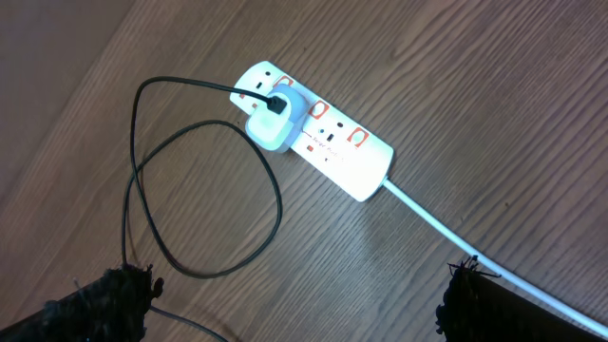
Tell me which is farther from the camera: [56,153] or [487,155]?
[56,153]

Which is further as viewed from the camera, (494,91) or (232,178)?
(232,178)

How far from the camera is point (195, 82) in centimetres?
41.2

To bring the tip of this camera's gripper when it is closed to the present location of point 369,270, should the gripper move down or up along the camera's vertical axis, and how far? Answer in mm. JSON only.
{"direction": "down", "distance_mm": 74}

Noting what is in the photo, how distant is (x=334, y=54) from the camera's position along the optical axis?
0.37 metres

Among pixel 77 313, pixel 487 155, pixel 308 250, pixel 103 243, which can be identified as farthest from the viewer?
pixel 103 243

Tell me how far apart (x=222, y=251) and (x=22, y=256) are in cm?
36.7

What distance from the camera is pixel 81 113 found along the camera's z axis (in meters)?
0.48

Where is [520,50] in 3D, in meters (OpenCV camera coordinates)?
(0.222, -0.120, 0.309)

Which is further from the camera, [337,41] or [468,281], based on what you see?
[337,41]

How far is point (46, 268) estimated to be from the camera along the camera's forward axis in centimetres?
47.2

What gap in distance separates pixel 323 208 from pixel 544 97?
248 mm

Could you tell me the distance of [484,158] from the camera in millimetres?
309

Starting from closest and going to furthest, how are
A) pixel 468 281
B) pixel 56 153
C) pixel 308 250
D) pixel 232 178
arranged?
pixel 468 281, pixel 308 250, pixel 232 178, pixel 56 153

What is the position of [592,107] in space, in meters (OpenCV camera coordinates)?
(0.273, -0.058, 0.286)

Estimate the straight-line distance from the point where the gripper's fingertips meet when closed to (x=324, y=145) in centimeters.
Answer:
24.7

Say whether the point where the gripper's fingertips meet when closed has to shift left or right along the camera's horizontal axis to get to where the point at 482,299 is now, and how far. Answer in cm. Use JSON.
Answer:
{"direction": "right", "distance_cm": 4.7}

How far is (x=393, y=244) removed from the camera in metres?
0.33

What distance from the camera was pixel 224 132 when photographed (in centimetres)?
40.2

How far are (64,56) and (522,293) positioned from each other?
70.5 cm

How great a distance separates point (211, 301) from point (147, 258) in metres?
0.11

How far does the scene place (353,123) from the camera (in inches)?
13.02

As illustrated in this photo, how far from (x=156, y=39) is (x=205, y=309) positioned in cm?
38.5

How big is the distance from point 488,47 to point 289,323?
36.9 centimetres

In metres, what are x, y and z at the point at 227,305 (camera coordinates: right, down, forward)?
(-0.090, 0.167, 0.377)

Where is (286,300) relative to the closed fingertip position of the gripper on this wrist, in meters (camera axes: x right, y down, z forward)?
(-0.017, 0.117, 0.261)

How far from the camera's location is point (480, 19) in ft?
1.06
